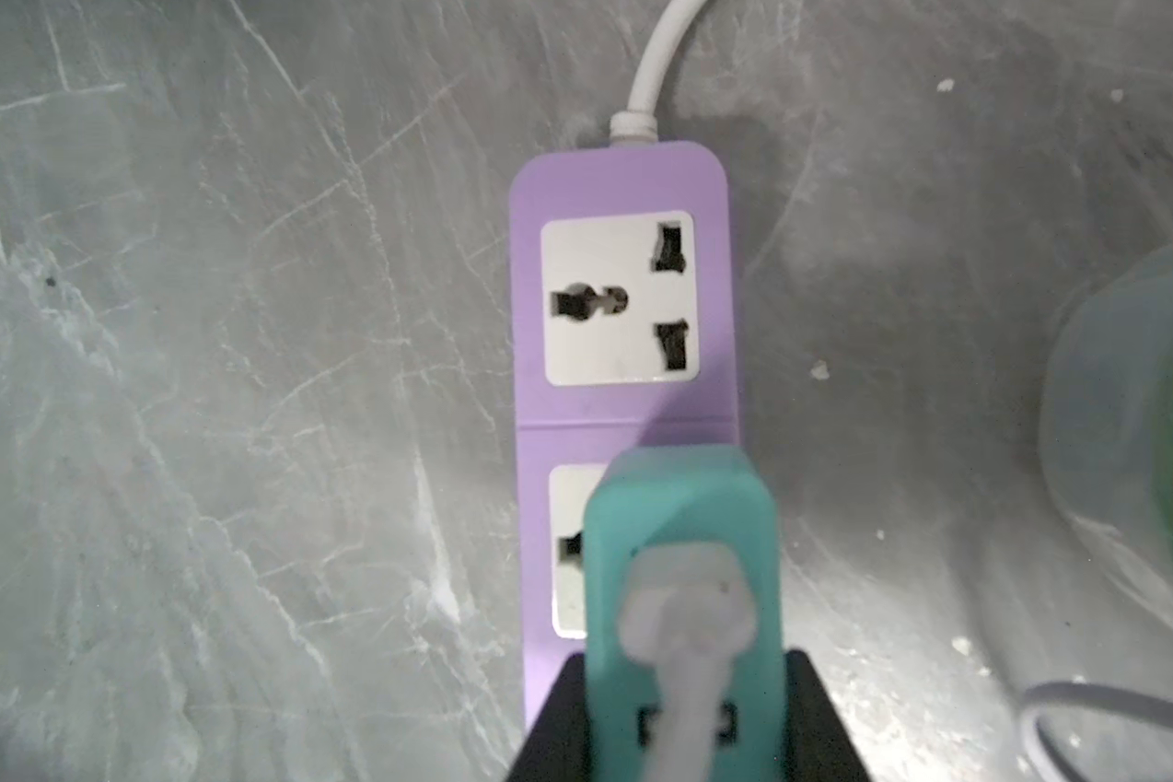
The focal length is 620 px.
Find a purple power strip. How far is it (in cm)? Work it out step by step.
Location: (577, 423)
Opposite edges: (517, 436), (739, 429)
Size in pixels = √((739 - 517)² + (436 - 429)²) = 222 px
Real size ≈ 4.2 cm
Distance from the camera = focal length × real size / size in pixels = 620 × 4.2 / 222 = 11.7 cm
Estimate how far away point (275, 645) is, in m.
0.170
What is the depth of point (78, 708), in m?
0.179
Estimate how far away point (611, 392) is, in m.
0.116
